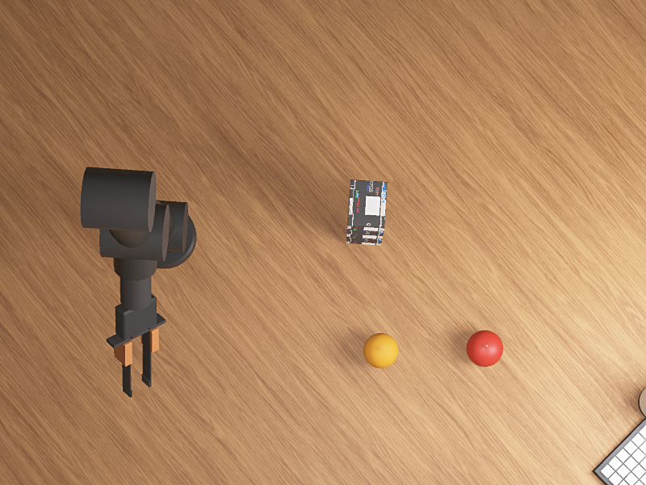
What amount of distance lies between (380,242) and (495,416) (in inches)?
14.24

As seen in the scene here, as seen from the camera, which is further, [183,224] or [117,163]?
[117,163]

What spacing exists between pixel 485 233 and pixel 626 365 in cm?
33.6

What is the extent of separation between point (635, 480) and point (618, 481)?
0.031m

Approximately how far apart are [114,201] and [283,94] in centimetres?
79.1

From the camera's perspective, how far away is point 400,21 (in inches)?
120.70

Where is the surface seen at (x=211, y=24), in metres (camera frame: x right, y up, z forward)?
(-0.200, 0.392, 3.065)

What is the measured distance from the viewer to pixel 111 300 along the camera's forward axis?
298.4 cm

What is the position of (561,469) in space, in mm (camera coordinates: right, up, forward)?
(412, -391, 2937)

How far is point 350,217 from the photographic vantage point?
2816mm

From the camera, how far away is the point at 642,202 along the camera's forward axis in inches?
118.60

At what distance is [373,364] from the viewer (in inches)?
115.30

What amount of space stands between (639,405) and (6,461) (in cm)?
109.6

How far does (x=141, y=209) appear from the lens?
2314 millimetres

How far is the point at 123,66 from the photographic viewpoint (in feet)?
10.013

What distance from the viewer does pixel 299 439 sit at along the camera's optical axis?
115.96 inches

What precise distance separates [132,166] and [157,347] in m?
0.455

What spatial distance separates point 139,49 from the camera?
3.057 m

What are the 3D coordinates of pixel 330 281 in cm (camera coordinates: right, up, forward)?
(1.3, -6.9, 299.0)
